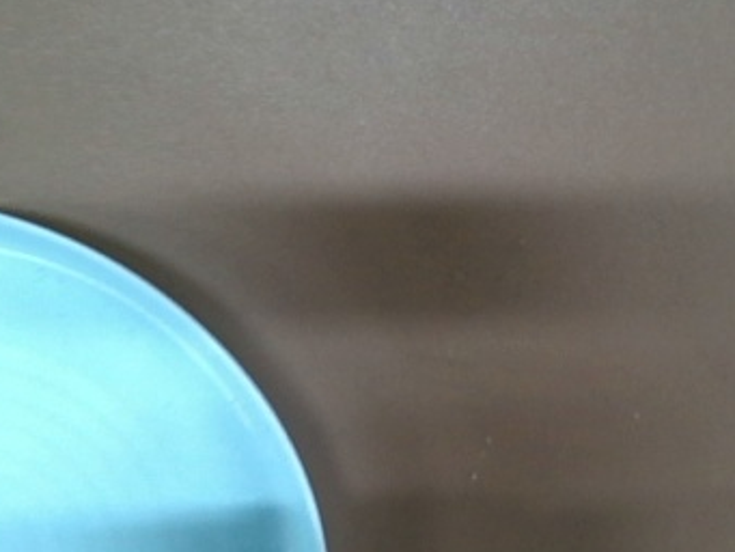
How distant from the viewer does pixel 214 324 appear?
204 mm

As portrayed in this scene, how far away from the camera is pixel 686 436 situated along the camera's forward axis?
0.668 feet

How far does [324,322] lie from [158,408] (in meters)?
0.046

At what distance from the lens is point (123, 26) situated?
192 mm

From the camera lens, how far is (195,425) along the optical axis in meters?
0.206

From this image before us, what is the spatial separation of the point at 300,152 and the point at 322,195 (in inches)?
0.43

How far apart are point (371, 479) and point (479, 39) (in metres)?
0.109

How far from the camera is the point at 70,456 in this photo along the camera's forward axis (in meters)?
0.210

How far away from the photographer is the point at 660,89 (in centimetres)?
18.9

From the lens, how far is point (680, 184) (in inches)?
7.58

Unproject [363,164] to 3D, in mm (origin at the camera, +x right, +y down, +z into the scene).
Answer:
(-1, -25, 195)

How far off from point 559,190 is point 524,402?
0.052 meters

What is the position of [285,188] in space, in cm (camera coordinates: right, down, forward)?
(-1.9, -2.0, 19.7)

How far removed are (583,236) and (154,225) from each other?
0.331 ft

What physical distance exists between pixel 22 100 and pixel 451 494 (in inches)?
5.44

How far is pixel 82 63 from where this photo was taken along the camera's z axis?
19.4 centimetres

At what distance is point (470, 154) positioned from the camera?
0.194m

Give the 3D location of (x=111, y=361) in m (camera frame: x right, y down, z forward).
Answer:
(-0.062, 0.021, 0.205)
